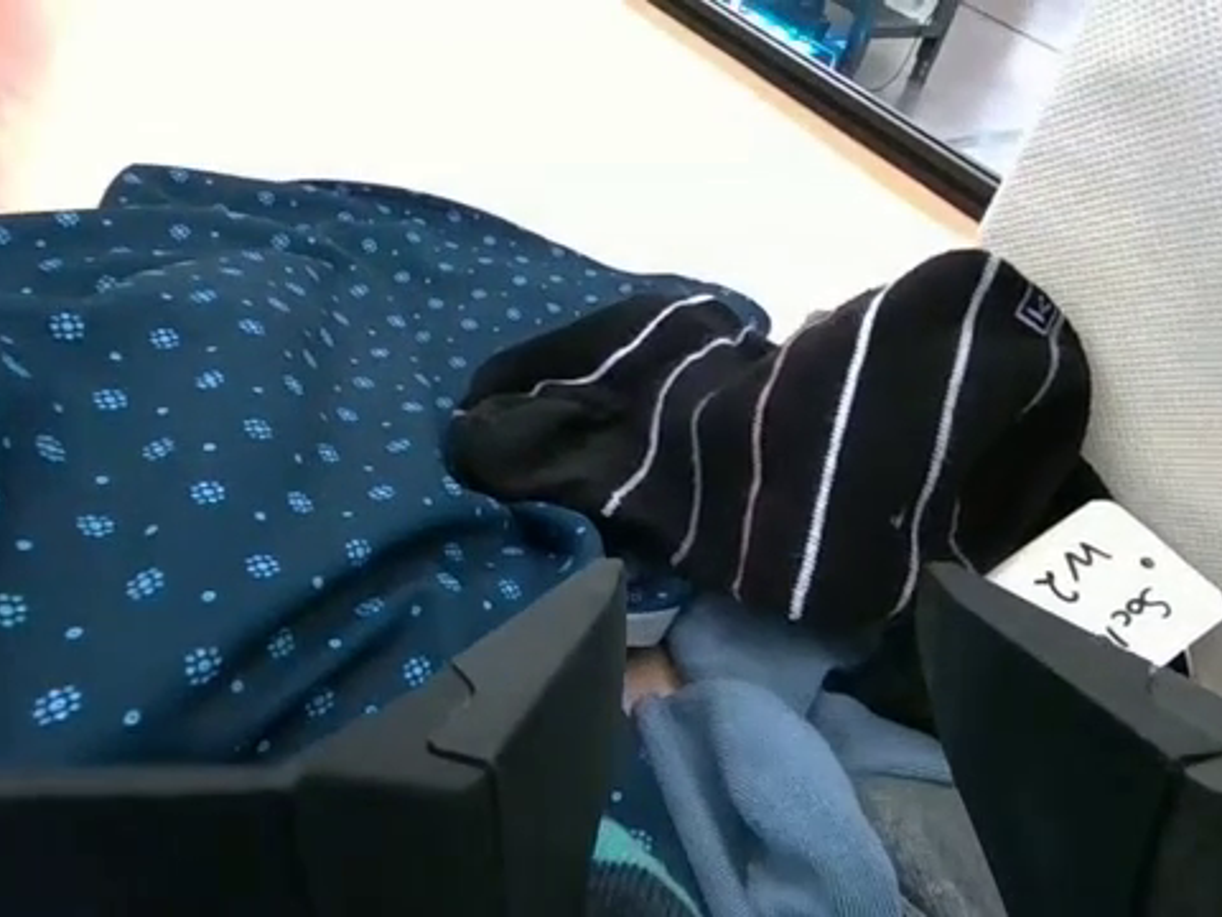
Q1. depth check: the white tag seen at (x=1095, y=571) vs the navy dotted garment seen at (x=202, y=564), which is farther
A1. The white tag

Q2. How long is the black garment seen at (x=828, y=459) please?
A2. 13.1 cm

Q3. Give the depth of the blue cloth seen at (x=762, y=742) relative to the camera.
A3. 15.9 cm

